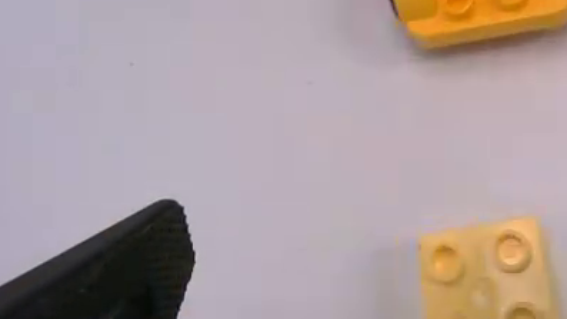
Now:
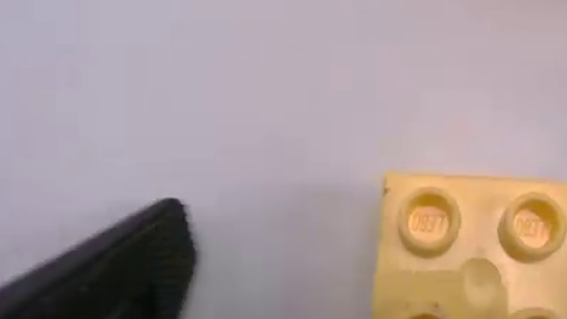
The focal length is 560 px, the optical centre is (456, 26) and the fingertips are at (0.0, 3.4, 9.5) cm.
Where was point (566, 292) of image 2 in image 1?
[539, 288]
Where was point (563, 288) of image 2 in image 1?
[537, 286]
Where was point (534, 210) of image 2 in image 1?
[512, 240]
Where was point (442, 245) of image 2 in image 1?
[456, 275]
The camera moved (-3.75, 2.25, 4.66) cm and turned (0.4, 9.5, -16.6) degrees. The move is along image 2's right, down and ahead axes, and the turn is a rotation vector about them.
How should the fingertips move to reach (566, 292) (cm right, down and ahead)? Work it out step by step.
Same point in image 1: (539, 288)
Lens distortion: small
With the camera's turn undone = (539, 288) rotated by (-0.4, -9.5, 16.6) degrees = (368, 292)
Parallax in x = 368 - 566 = -198 px
Pixels from centre = 368 - 456 = -88 px
Depth = (focal length * move right - pixels from centre * move ahead) / parallax = (560 * (-3.75) - (-88) * 4.66) / (-198) = (-2100 - (-410.08)) / (-198) = -1689.92 / (-198) = 8.5 cm
Right of the camera = (x - centre x) * depth / focal length = (566 - 456) * 8.5 / 560 = 1.7 cm
Down from the camera = (y - centre y) * depth / focal length = (292 - 26) * 8.5 / 560 = 4.0 cm
Offset = (right, down, depth) - fingertips = (1.7, 4.0, 8.5) - (0.0, 3.4, 9.5) = (1.7, 0.6, -1.0) cm
Between the fingers? yes
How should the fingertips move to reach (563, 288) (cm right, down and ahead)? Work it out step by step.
Same point in image 1: (537, 286)
Lens distortion: small
With the camera's turn undone = (537, 286) rotated by (-0.4, -9.5, 16.6) degrees = (367, 290)
Parallax in x = 367 - 563 = -196 px
Pixels from centre = 367 - 456 = -89 px
Depth = (focal length * move right - pixels from centre * move ahead) / parallax = (560 * (-3.75) - (-89) * 4.66) / (-196) = (-2100 - (-414.74)) / (-196) = -1685.26 / (-196) = 8.6 cm
Right of the camera = (x - centre x) * depth / focal length = (563 - 456) * 8.6 / 560 = 1.6 cm
Down from the camera = (y - centre y) * depth / focal length = (288 - 26) * 8.6 / 560 = 4.0 cm
Offset = (right, down, depth) - fingertips = (1.6, 4.0, 8.6) - (0.0, 3.4, 9.5) = (1.6, 0.6, -0.9) cm
Between the fingers? yes
